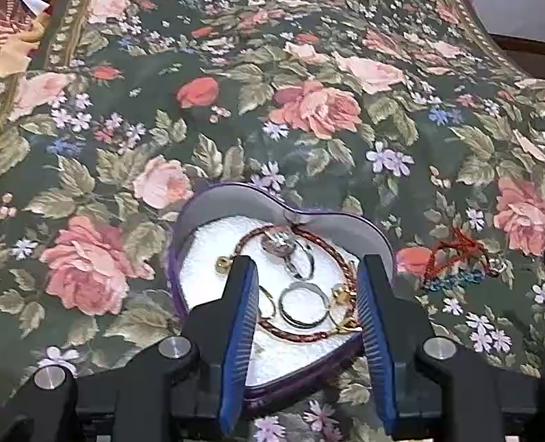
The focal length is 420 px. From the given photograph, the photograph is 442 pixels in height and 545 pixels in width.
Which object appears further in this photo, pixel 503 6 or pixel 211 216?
pixel 503 6

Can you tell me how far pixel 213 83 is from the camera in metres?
0.269

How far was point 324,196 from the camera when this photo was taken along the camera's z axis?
23.6cm

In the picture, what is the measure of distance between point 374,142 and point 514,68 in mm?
532

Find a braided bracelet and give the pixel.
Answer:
(316, 338)

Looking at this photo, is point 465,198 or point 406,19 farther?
point 406,19

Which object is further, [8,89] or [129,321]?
[8,89]

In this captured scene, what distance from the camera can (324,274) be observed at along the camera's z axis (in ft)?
0.627

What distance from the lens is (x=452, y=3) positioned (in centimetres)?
68.9

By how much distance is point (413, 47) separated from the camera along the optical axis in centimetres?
56.9

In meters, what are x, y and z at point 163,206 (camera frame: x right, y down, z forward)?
(-0.062, -0.007, 0.233)

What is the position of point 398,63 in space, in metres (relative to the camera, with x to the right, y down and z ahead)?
(0.113, -0.141, 0.349)

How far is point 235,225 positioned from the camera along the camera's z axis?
0.203 metres

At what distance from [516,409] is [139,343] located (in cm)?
16.1

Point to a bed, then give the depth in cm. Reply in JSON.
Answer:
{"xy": [281, 51], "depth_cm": 30.4}

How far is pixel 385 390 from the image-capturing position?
0.241ft

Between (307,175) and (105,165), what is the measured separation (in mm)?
124

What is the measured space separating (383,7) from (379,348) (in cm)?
67.3

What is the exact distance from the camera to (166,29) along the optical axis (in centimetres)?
47.9
